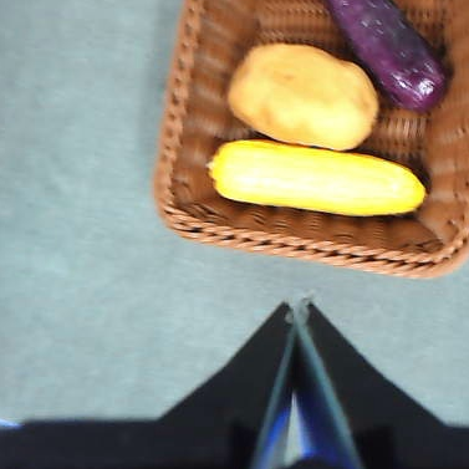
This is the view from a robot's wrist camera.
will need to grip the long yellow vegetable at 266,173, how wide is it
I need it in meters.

0.036m

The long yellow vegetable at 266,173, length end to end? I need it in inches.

5.2in

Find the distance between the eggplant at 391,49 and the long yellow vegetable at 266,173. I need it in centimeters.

10.6cm

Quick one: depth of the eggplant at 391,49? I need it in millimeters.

336mm

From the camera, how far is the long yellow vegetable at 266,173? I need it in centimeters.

33.3cm

